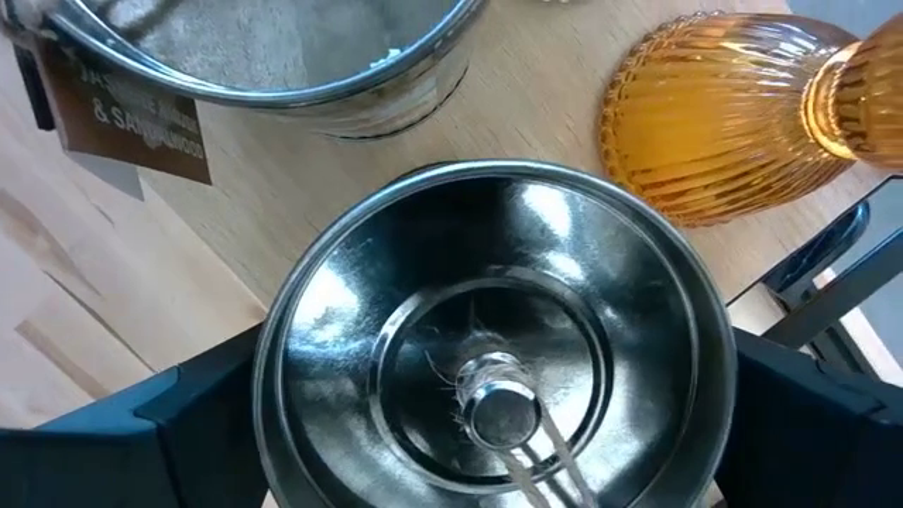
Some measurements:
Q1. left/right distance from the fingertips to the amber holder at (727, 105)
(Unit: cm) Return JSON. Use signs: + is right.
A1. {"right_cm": 5.9}

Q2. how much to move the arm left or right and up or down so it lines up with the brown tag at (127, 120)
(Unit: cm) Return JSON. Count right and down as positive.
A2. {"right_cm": -6.7, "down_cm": -5.0}

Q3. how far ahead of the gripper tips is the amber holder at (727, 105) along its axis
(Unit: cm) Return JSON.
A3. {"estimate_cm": 2.4}

